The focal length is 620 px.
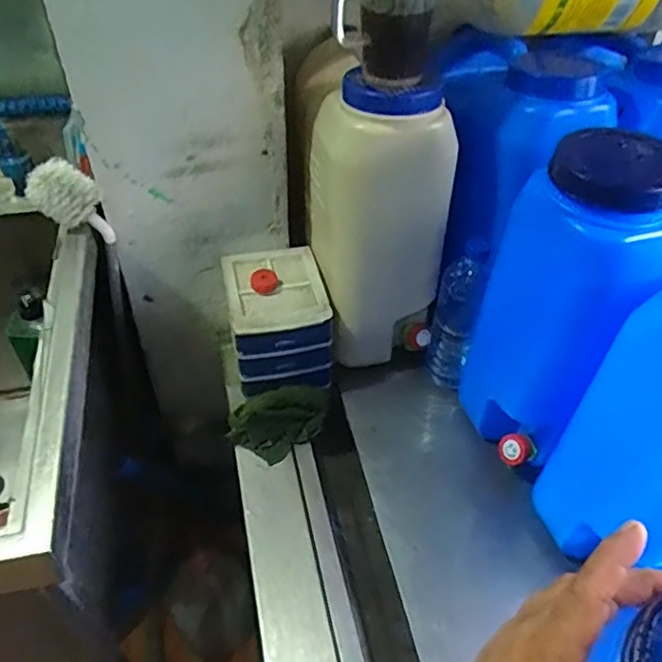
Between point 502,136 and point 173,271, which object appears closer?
point 502,136

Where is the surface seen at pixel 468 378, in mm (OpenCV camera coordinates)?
(189, 66, 845)

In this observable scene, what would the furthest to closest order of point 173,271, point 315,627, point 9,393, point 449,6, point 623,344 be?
point 9,393, point 173,271, point 449,6, point 315,627, point 623,344

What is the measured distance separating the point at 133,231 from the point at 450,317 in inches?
18.11

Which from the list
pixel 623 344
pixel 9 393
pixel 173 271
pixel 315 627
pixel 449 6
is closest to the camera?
pixel 623 344

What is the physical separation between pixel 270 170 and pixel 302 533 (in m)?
0.480

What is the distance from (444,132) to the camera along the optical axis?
703mm

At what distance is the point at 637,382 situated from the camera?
1.866ft

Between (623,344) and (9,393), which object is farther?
(9,393)

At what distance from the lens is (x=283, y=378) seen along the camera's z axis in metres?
0.889

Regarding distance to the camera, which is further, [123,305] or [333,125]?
[123,305]

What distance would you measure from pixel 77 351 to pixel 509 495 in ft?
1.839

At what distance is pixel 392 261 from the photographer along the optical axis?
2.630ft

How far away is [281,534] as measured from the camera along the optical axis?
78.6cm

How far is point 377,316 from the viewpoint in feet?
2.834

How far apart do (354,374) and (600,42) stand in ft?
1.892

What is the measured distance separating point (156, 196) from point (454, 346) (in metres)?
0.461

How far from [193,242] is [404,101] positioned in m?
0.378

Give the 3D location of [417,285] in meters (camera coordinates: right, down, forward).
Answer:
(0.120, -0.062, 0.849)

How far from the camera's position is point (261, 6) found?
26.45 inches

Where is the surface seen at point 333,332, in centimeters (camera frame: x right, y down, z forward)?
(0.3, 0.2, 86.0)

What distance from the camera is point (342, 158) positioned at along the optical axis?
2.360ft

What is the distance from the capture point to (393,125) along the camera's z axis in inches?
27.39
